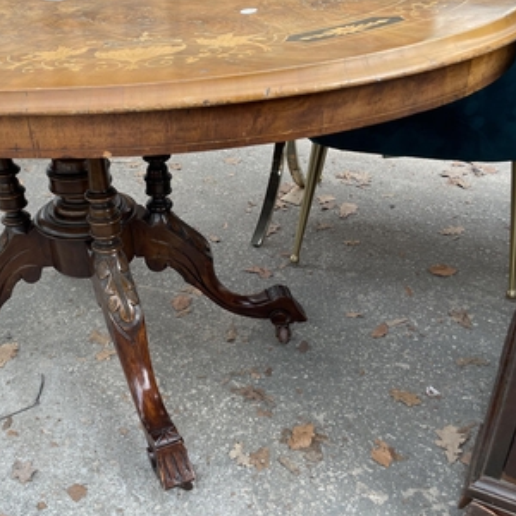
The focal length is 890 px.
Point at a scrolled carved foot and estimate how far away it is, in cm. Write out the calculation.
Pixel: (171, 461)
Endpoints: (160, 436), (186, 489)
Size in the image = sqrt((186 - 160)^2 + (489 - 436)^2) = 59 px
Real size: about 10.1 cm
Depth = focal length * real size / size in the image = 890 * 10.1 / 59 = 152.4 cm
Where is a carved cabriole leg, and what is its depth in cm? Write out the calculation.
Pixel: (131, 329)
Endpoints: (90, 160), (172, 487)
Size in the image = sqrt((172 - 90)^2 + (487 - 160)^2) = 337 px
Real size: about 57.3 cm
Depth = focal length * real size / size in the image = 890 * 57.3 / 337 = 151.3 cm
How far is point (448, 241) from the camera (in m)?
2.13
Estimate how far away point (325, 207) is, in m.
2.35
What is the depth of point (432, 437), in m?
1.58
